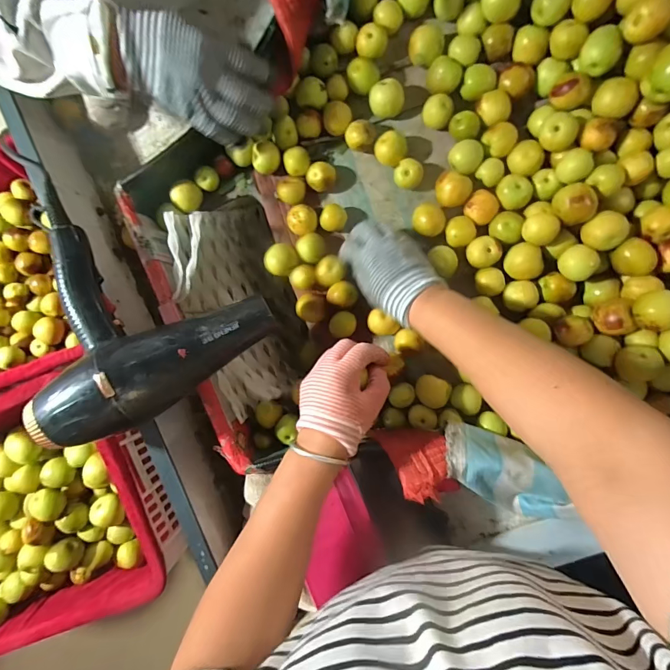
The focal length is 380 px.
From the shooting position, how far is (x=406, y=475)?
1.293 feet

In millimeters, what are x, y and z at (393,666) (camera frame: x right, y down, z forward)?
(33, 190, 217)

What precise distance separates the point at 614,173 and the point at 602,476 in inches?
12.34

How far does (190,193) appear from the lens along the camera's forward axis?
0.49m

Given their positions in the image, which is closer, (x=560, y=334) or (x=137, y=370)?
(x=137, y=370)

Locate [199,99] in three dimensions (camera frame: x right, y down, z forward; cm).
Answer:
(-13.5, -23.5, 37.9)

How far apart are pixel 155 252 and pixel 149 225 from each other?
3.6cm

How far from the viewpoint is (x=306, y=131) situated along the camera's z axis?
0.46m

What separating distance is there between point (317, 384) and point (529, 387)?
0.18 m

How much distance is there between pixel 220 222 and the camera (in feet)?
1.74

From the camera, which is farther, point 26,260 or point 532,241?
point 26,260

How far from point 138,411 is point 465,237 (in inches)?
15.66

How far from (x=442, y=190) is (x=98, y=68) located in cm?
36.6

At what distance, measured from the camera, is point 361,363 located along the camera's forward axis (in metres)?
0.38

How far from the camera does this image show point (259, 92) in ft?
1.32

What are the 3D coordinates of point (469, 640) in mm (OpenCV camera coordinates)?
(76, 171, 213)

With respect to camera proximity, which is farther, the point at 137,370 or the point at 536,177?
the point at 536,177

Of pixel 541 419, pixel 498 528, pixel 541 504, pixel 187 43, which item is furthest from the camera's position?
pixel 498 528

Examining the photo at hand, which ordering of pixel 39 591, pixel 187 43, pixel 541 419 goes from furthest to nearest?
pixel 39 591
pixel 187 43
pixel 541 419

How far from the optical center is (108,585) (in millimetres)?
570

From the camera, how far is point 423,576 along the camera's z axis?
283 mm

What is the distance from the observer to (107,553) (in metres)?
0.59

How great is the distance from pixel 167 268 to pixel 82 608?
0.50 meters
